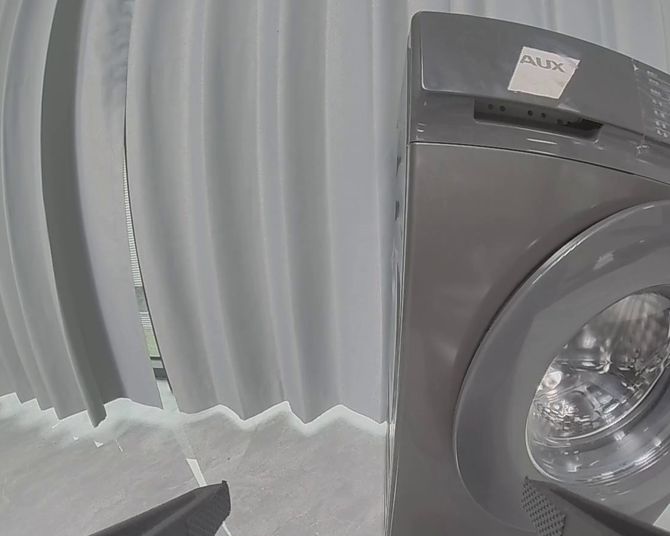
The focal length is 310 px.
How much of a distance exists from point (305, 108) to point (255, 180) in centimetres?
22.0

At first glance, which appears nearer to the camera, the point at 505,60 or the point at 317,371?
the point at 505,60

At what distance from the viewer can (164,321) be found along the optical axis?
34.44 inches

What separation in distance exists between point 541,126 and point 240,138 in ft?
2.428

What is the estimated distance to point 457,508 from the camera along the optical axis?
1.120 ft

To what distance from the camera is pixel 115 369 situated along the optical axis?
91.4cm

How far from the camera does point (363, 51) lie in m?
0.695

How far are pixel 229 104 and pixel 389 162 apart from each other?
443 millimetres

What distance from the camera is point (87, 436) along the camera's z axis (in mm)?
811

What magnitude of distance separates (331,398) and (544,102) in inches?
35.07

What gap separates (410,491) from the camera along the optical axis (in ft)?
1.129

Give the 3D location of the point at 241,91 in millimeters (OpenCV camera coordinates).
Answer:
(-246, -465, 777)

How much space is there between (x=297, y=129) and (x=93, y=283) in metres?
0.754

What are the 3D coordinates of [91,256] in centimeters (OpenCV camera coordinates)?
(-73.7, -6.4, 83.7)

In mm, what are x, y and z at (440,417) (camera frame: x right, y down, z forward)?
(117, 165, 310)

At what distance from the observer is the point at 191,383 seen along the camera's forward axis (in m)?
0.927

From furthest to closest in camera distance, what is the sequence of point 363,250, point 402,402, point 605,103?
point 363,250 > point 402,402 > point 605,103

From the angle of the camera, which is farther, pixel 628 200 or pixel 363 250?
pixel 363 250

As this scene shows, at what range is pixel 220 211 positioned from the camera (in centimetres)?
82.2

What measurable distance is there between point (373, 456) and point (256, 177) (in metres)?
0.816

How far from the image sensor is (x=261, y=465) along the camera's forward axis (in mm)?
737

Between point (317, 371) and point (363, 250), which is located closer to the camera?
point (363, 250)

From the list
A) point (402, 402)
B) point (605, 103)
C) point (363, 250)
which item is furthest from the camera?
point (363, 250)
